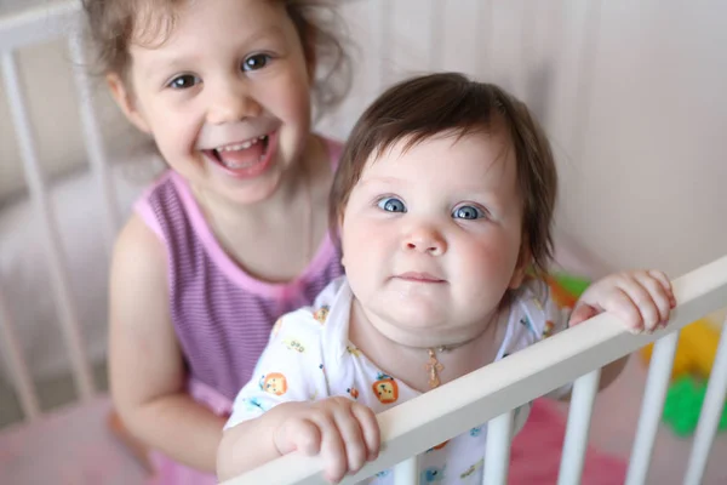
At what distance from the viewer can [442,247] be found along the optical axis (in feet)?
2.09

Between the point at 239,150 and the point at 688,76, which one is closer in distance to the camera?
the point at 239,150

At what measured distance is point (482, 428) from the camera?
0.74 meters

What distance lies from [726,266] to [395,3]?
95cm

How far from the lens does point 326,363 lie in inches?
27.9

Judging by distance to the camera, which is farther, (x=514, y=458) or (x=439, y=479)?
(x=514, y=458)

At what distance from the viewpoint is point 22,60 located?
160 cm

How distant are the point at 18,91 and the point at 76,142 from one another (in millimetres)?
643

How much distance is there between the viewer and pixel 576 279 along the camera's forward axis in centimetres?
130

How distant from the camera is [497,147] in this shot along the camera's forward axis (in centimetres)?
67

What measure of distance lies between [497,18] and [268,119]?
2.21 ft

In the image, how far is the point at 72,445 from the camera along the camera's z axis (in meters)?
1.16

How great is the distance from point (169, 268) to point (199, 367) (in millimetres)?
146

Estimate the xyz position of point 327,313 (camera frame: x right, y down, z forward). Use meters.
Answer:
(-0.03, 0.06, 0.74)

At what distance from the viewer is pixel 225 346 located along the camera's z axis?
3.18 feet

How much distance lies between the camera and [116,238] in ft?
3.37

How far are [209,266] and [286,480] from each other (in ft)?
1.49

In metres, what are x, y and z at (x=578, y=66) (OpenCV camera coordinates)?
(0.31, -0.26, 1.31)

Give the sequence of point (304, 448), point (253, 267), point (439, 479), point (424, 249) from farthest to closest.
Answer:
1. point (253, 267)
2. point (439, 479)
3. point (424, 249)
4. point (304, 448)

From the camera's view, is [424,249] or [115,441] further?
[115,441]

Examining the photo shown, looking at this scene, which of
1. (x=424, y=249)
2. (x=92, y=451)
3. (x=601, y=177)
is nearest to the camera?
(x=424, y=249)

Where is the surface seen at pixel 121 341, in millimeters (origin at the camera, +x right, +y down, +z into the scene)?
(-251, 102, 930)

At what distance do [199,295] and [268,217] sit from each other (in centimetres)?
11
